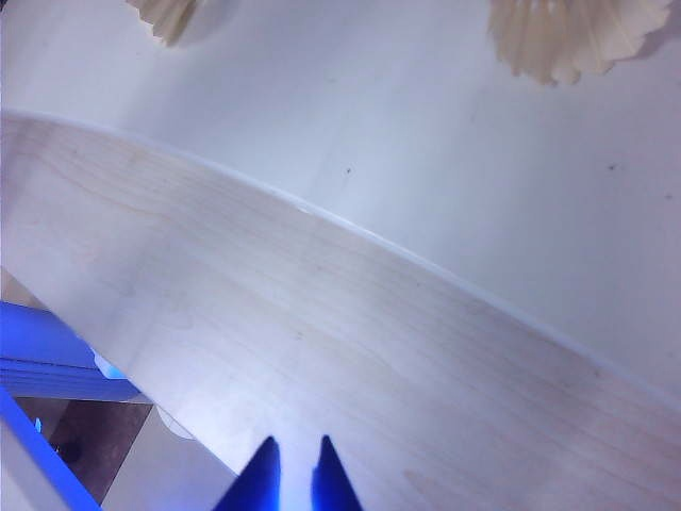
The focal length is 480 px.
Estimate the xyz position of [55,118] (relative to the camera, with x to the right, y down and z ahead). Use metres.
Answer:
(-0.226, -0.105, 0.377)

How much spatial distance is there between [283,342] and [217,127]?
133 mm

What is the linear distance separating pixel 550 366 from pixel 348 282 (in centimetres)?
11.5

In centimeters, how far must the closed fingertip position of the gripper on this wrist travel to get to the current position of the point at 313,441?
18.1

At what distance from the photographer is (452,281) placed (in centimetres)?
19.4

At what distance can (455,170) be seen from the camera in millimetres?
205

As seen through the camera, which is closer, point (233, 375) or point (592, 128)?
point (592, 128)

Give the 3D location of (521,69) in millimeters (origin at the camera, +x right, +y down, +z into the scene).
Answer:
(73, -76, 201)

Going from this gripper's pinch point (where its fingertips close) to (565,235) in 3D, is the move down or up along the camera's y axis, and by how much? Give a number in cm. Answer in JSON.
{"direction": "up", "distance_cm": 4.4}

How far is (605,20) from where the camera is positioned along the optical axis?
0.19 meters

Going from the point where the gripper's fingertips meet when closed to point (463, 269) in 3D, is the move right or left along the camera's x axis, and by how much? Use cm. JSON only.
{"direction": "right", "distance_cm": 5.5}

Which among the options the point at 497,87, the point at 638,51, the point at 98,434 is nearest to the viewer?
the point at 638,51

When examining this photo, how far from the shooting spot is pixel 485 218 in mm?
193

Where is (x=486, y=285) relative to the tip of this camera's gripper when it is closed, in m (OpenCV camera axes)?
(0.063, -0.025, 0.090)

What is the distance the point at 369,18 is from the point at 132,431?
1276mm

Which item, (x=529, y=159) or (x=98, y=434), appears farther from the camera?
(x=98, y=434)

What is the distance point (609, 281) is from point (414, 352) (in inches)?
4.30

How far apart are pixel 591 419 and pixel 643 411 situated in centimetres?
2.0

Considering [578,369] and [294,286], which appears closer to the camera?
[578,369]

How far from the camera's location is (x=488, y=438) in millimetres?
225

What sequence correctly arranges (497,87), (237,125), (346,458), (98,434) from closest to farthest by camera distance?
(497,87) → (346,458) → (237,125) → (98,434)

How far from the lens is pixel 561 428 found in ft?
0.70

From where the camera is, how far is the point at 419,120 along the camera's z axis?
220 mm

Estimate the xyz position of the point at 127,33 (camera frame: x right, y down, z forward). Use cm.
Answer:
(-16.2, -16.3, 36.0)

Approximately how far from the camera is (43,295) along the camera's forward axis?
16.40 inches

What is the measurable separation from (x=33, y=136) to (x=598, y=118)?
52.8cm

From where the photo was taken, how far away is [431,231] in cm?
20.3
